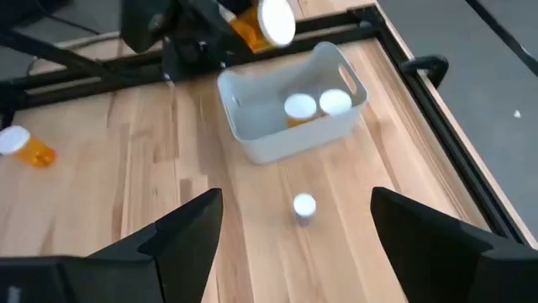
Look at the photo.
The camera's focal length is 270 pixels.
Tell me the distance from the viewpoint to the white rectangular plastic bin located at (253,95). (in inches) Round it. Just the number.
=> 18
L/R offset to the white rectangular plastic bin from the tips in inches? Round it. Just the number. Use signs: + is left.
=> +2
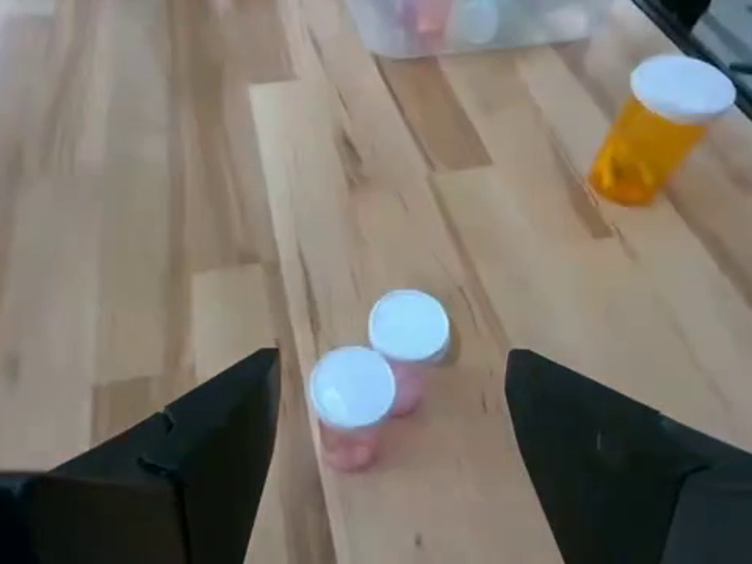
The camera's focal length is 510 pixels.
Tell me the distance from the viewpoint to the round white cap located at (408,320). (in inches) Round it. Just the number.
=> 8
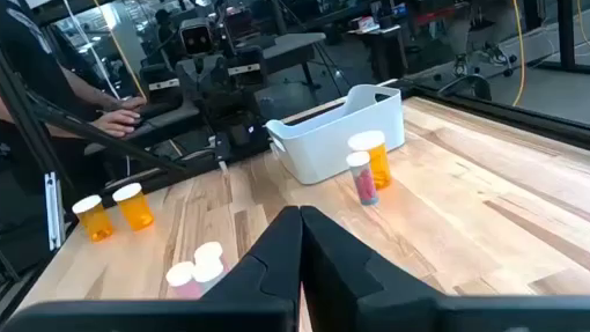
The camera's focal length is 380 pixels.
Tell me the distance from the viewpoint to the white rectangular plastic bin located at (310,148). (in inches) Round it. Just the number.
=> 21
